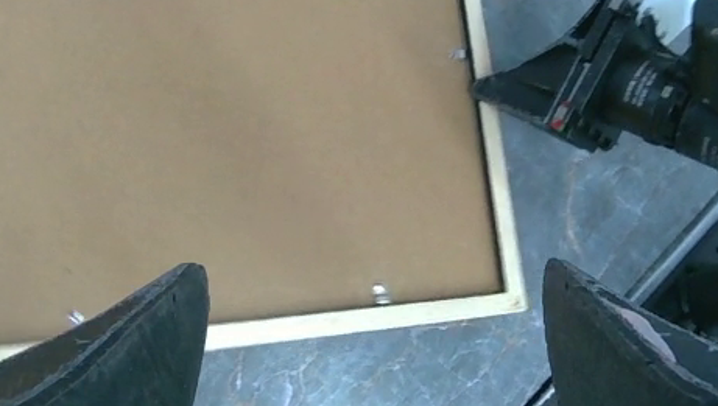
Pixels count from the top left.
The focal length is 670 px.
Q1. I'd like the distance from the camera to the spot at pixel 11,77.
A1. Somewhere near 0.408 m.

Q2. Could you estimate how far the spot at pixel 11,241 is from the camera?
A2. Roughly 0.393 m from the viewpoint.

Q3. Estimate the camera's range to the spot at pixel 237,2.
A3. The spot at pixel 237,2 sits about 0.474 m away.

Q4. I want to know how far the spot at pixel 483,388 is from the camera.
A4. Roughly 0.493 m.

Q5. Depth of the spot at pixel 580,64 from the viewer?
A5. 0.450 m or so.

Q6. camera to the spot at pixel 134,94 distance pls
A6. Its depth is about 0.435 m.

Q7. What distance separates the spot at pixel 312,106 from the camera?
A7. 0.479 m from the camera.

